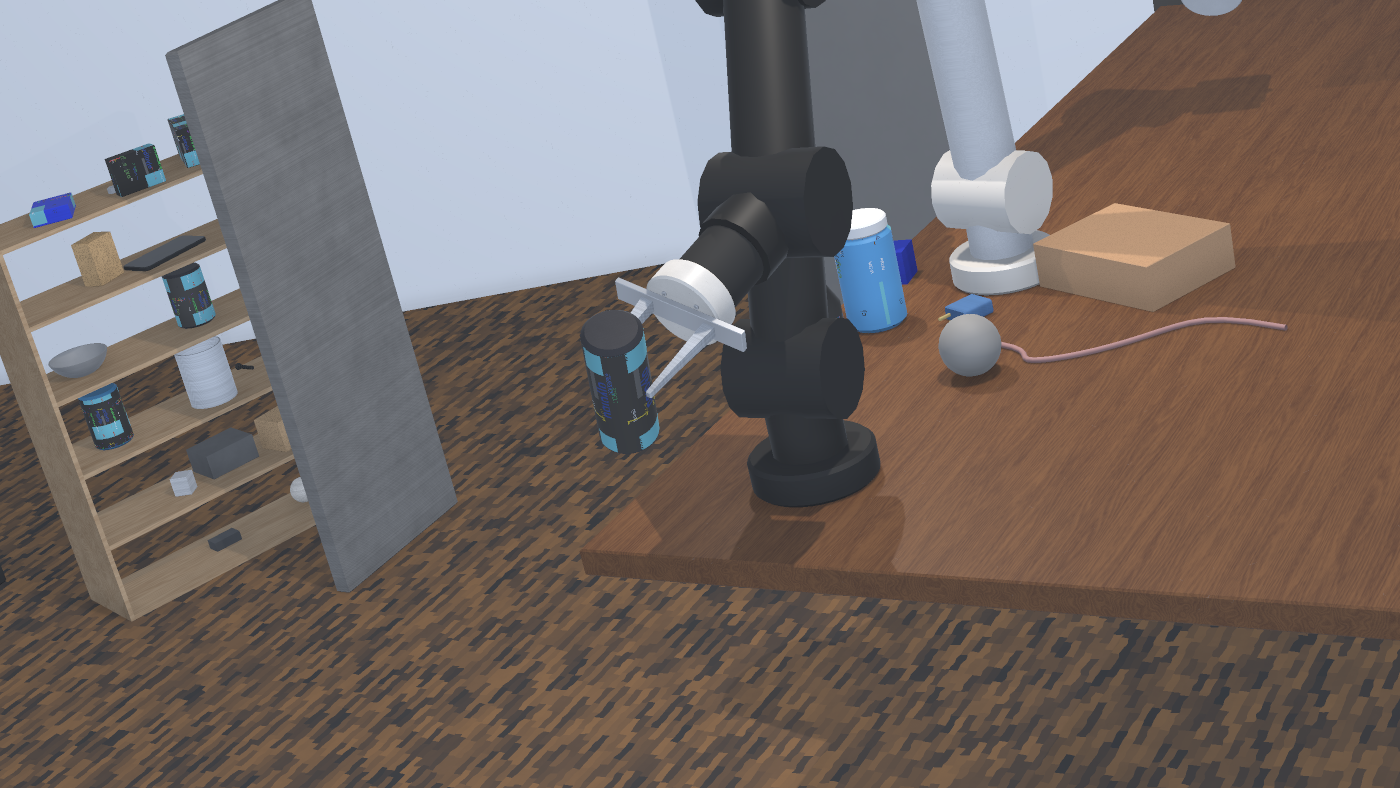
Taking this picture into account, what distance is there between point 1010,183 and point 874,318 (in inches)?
8.56

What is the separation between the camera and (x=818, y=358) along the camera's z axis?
6.699 ft

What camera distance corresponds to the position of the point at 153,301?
5.377 metres

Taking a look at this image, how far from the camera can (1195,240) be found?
2372 mm

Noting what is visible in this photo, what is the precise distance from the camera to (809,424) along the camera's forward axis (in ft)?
6.864

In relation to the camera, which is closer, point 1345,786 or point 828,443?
point 828,443

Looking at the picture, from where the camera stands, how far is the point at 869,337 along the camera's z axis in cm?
246.5

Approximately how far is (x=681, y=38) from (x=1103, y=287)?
108.34 inches

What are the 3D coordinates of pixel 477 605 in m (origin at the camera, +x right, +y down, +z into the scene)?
(-0.392, 0.373, 3.785)

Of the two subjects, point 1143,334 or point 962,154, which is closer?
point 1143,334

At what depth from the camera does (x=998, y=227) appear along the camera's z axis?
8.128 ft

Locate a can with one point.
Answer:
(620, 381)

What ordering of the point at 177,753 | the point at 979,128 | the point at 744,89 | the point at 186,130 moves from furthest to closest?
1. the point at 186,130
2. the point at 177,753
3. the point at 979,128
4. the point at 744,89

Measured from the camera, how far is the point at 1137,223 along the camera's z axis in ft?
8.064

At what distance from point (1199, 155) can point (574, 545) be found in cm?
154.9

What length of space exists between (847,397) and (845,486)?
0.087 meters

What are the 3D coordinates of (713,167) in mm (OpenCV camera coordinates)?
(12, -206, 1950)

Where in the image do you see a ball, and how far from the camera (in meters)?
(969,345), 2.262 meters

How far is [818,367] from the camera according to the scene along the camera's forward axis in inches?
80.30
